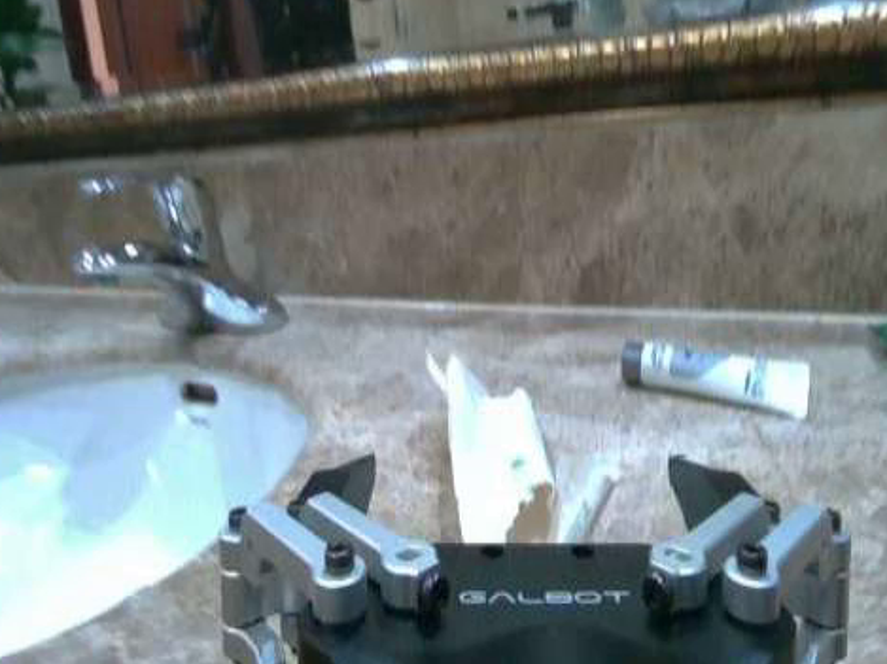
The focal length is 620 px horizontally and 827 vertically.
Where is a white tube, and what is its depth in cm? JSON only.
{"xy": [761, 384], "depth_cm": 37.9}
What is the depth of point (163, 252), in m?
0.541
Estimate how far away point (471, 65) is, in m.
0.537
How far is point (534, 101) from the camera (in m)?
0.533
